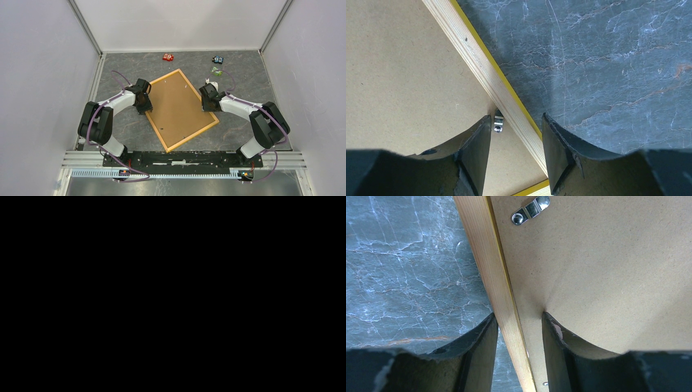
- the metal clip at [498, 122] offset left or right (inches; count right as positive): -0.6
